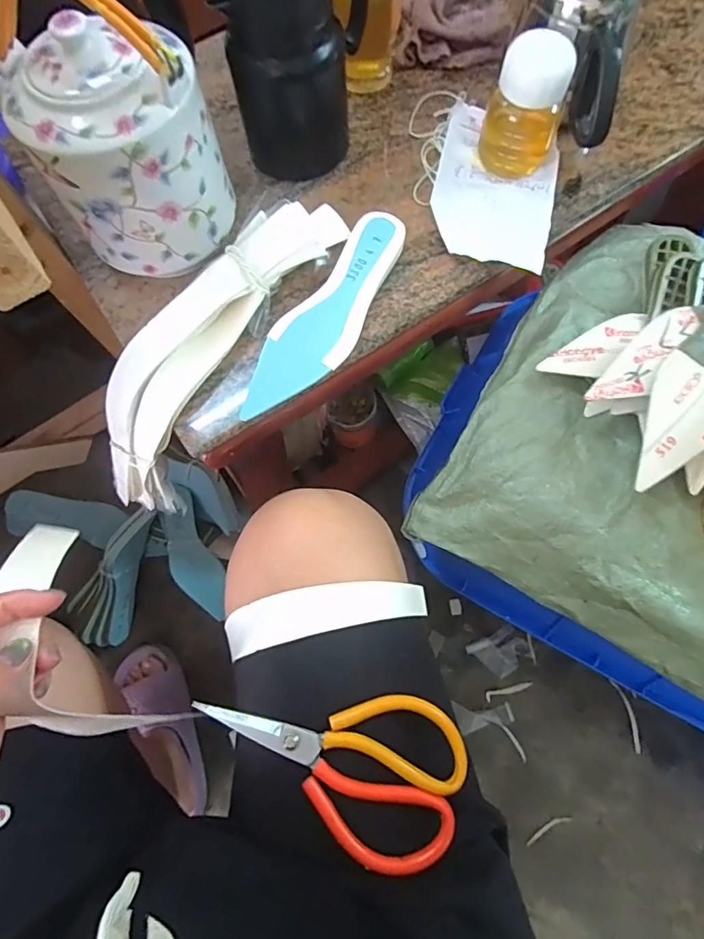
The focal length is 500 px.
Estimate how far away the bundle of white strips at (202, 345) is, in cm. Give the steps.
Edges: (298, 202), (118, 493)
Physical span ≈ 34.6 cm
Span in the image = √((298 − 118)² + (493 − 202)²) = 342 px
Distance = focal length × physical span / span in the image = 500 × 34.6 / 342 = 50.6 cm
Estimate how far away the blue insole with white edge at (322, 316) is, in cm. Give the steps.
Edges: (402, 222), (242, 421)
Physical span ≈ 24.9 cm
Span in the image = √((402 − 242)² + (421 − 222)²) = 255 px
Distance = focal length × physical span / span in the image = 500 × 24.9 / 255 = 48.8 cm
